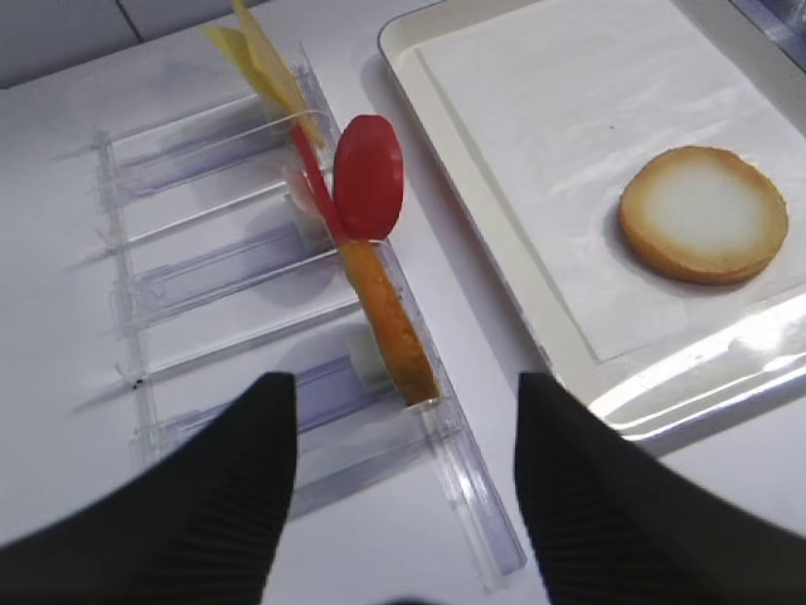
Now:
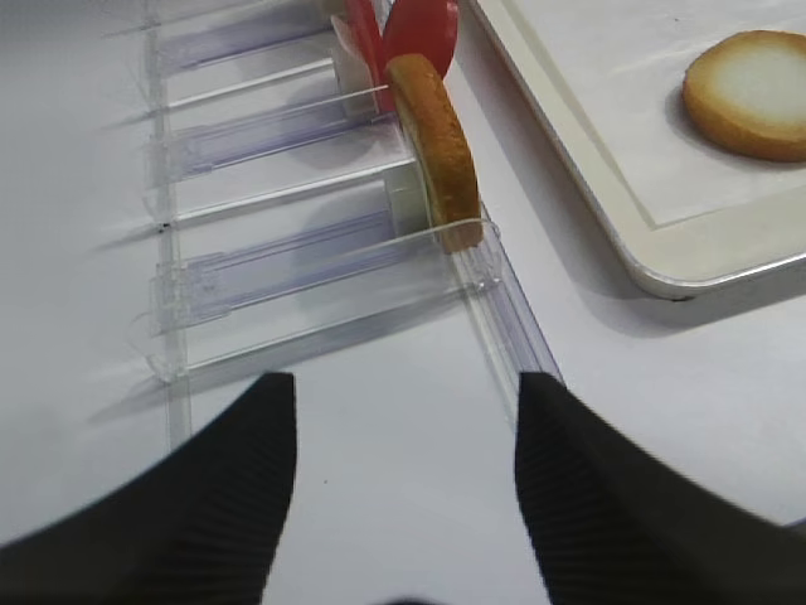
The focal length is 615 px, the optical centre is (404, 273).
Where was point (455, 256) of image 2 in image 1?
[418, 406]
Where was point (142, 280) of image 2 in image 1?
[122, 443]
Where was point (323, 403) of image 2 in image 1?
[306, 569]
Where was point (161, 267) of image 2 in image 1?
[140, 432]
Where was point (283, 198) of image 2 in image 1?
[251, 343]
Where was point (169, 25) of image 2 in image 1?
[120, 145]
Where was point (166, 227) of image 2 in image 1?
[140, 383]
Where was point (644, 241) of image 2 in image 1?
[590, 377]
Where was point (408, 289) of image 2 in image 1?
[377, 439]
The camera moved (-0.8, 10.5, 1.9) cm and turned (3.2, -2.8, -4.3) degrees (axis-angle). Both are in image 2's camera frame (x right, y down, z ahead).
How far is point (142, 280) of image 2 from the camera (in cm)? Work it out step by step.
Same point in image 1: (122, 443)
Lens distortion: small
With the camera's turn undone = (122, 443) rotated by (-3.2, 2.8, 4.3) degrees = (140, 456)
Disparity in y = 456 - 280 = 176 px
Pixels from centre = 456 - 273 = 183 px
Depth = (focal length * move down - pixels from centre * move ahead) / disparity = (615 * 10.5 - 183 * 1.9) / 176 = (6457.5 - 347.7) / 176 = 6109.8 / 176 = 34.7 cm
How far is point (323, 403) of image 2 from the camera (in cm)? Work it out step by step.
Same point in image 1: (306, 569)
Lens distortion: small
With the camera's turn undone = (306, 569) rotated by (-3.2, 2.8, 4.3) degrees = (311, 603)
Disparity in y = 603 - 403 = 200 px
Pixels from centre = 603 - 273 = 330 px
Depth = (focal length * move down - pixels from centre * move ahead) / disparity = (615 * 10.5 - 330 * 1.9) / 200 = (6457.5 - 627) / 200 = 5830.5 / 200 = 29.2 cm
